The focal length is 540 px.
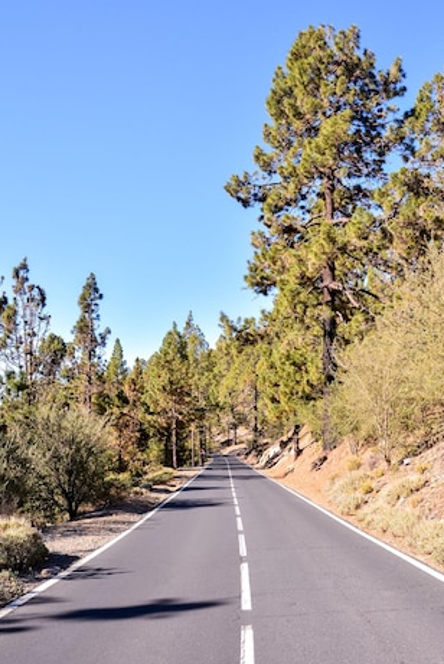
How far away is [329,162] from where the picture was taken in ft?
86.0

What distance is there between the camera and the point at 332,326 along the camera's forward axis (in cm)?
2869

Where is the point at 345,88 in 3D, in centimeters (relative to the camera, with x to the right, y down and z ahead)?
(621, -1216, 2792)

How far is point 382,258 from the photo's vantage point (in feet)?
86.1

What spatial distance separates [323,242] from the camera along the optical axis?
2579 centimetres

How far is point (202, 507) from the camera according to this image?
19.4m

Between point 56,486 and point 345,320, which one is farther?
point 345,320

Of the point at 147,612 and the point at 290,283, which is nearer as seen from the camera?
the point at 147,612

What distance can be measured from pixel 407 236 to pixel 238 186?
11.0 meters

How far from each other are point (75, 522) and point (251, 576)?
1034 centimetres

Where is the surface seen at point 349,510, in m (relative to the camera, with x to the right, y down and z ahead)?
(3.91, 5.47, 16.07)

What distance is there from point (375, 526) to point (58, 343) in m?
35.5

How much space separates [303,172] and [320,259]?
468cm

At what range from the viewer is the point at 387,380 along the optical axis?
19.3 metres

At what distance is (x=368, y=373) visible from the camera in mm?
20170

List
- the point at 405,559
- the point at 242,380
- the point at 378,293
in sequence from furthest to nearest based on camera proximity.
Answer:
the point at 242,380 → the point at 378,293 → the point at 405,559

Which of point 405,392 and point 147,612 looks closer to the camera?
point 147,612

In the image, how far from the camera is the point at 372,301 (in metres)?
28.1

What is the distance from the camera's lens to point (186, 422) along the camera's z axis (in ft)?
207

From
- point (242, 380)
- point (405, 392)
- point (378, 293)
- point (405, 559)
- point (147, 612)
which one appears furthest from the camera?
point (242, 380)

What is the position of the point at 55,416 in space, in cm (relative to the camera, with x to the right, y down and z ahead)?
(-610, 314, 1981)

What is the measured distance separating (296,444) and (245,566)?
32.9 meters

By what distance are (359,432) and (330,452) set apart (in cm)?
794
